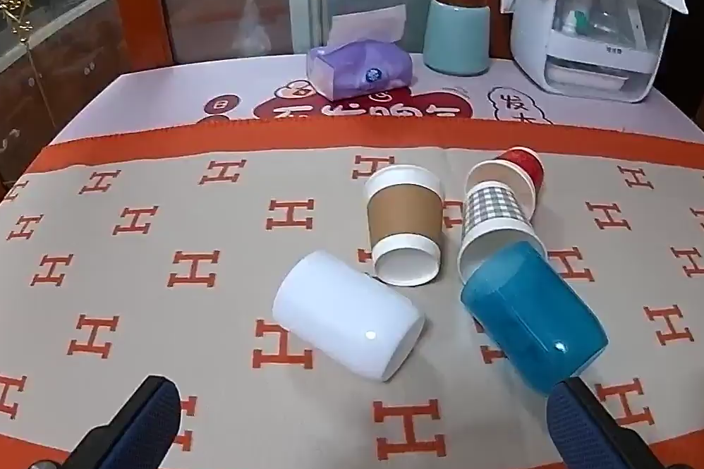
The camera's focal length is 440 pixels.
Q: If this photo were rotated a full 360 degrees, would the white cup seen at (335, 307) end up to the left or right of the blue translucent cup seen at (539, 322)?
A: left
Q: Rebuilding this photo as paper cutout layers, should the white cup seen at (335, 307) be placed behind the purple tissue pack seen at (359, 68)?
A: no
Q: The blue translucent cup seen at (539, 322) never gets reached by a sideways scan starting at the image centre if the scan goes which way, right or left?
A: left
